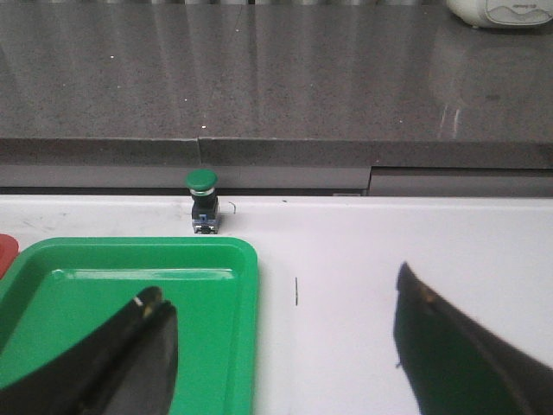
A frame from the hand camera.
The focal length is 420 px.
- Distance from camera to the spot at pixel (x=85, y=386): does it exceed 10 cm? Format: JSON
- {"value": false}
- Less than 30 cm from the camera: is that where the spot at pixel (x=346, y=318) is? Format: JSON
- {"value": false}
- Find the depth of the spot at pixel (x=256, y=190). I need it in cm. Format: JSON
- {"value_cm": 60.0}
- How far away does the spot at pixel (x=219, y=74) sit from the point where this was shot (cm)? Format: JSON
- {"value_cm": 68.6}
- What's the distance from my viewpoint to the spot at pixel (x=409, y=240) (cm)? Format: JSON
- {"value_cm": 52.1}
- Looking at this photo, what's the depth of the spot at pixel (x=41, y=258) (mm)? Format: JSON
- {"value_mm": 471}
